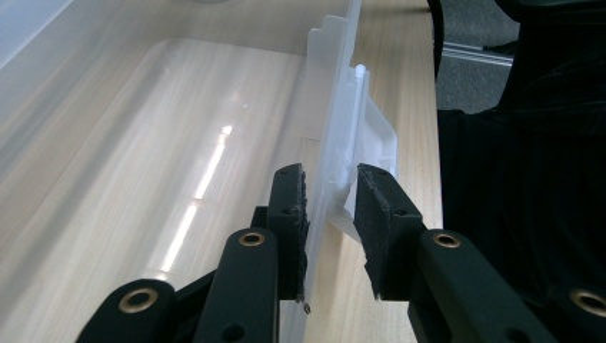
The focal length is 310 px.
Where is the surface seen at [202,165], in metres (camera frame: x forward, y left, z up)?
(0.225, 0.073, 0.005)

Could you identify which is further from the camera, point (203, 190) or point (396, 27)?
point (396, 27)

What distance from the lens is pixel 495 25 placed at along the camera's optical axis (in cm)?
134.2

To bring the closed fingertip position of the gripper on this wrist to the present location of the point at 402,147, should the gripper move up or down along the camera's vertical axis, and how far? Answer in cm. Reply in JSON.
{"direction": "up", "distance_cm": 2.6}

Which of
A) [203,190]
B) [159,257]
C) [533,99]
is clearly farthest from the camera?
[533,99]

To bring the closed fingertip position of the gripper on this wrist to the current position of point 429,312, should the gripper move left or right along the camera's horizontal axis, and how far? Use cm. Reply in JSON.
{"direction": "right", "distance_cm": 1.9}

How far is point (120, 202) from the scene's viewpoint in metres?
0.208

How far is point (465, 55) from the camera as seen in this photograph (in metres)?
1.236

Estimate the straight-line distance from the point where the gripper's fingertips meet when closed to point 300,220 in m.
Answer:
0.036

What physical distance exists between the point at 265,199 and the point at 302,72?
0.128 m

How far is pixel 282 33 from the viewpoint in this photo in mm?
304

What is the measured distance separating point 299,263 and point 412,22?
1.058 feet

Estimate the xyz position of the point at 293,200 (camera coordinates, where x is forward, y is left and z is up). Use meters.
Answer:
(0.083, 0.003, -0.008)

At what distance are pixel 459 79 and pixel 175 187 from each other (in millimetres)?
1225

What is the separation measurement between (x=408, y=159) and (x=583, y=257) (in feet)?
0.465

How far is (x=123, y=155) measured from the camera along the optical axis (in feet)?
0.743

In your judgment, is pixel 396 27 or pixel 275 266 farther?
pixel 396 27

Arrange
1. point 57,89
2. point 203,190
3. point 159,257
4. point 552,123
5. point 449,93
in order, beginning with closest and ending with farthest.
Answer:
point 159,257, point 203,190, point 57,89, point 552,123, point 449,93

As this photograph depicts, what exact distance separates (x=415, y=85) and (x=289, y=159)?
0.449ft

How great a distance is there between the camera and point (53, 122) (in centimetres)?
24.0

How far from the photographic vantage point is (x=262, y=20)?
0.313 metres

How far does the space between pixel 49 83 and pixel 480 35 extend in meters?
1.508

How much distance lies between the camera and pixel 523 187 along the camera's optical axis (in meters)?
0.278

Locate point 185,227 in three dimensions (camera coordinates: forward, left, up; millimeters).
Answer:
(200, 76, -36)

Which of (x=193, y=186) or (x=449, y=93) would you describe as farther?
(x=449, y=93)

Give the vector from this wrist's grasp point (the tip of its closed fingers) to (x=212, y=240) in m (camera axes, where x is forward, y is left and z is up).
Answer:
(0.083, 0.067, -0.036)

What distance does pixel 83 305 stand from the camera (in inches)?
6.89
